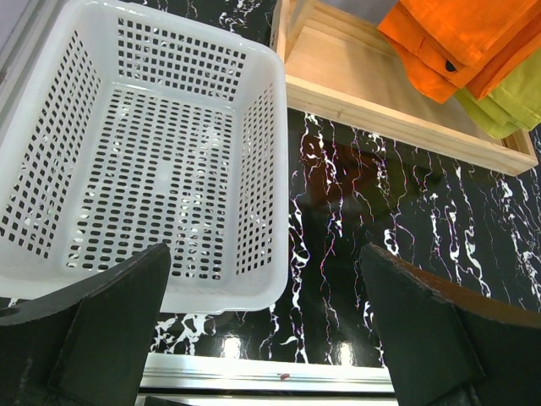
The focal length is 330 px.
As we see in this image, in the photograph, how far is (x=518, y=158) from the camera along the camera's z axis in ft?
2.117

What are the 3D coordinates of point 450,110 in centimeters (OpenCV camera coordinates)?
(38.7, -20.7, 70.7)

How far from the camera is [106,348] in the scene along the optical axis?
89mm

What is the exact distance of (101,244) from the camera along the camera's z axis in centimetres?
37.1

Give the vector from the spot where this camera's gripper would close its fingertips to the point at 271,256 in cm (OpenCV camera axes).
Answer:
(0.2, 3.2, 18.5)

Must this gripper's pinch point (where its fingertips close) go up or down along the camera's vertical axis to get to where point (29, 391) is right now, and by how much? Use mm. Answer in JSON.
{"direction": "down", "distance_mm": 17}

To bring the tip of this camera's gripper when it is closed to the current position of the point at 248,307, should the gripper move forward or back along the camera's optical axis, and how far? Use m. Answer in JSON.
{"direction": "forward", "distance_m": 0.153}

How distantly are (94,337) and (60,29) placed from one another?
393 mm

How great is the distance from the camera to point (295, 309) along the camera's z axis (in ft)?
1.393

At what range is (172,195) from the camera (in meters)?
0.423

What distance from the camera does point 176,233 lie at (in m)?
0.406

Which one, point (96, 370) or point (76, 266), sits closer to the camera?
point (96, 370)

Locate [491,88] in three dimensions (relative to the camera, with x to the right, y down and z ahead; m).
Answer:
(0.330, -0.177, 0.489)

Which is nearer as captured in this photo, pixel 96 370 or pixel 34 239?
pixel 96 370

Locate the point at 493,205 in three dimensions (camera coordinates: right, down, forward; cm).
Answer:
(43.4, 0.0, 63.9)

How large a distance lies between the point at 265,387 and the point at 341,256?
0.662 feet

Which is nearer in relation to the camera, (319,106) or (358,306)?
(358,306)

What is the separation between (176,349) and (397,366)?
1.023ft

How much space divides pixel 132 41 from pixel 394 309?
17.78 inches

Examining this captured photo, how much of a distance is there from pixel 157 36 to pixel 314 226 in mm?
330

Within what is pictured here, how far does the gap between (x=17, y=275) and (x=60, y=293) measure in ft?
0.841

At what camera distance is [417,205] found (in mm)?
571

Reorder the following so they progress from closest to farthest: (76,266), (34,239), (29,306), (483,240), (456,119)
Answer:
(29,306) < (34,239) < (76,266) < (483,240) < (456,119)

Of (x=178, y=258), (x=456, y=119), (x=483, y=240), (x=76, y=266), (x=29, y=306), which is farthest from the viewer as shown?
(x=456, y=119)

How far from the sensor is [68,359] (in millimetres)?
71

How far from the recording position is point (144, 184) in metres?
0.416

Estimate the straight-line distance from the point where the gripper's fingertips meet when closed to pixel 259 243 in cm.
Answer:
21.5
